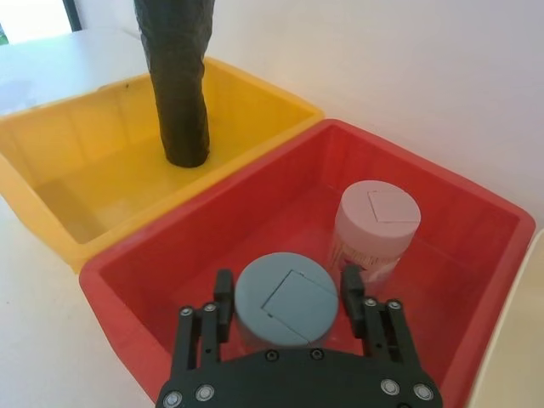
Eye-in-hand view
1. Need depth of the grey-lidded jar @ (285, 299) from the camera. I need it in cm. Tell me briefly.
Relative to the camera, the grey-lidded jar @ (285, 299) sits at a depth of 14.6 cm.
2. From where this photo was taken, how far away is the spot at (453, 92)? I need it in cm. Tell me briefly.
The spot at (453, 92) lies at roughly 26.7 cm from the camera.
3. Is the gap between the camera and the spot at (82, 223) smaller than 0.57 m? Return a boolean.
true
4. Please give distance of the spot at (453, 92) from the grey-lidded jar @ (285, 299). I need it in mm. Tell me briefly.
From the spot at (453, 92) to the grey-lidded jar @ (285, 299) it is 228 mm.
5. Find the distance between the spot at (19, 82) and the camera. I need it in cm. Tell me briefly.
Measured from the camera, the spot at (19, 82) is 46.1 cm away.
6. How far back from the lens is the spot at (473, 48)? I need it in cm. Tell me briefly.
Measured from the camera, the spot at (473, 48) is 24.3 cm away.
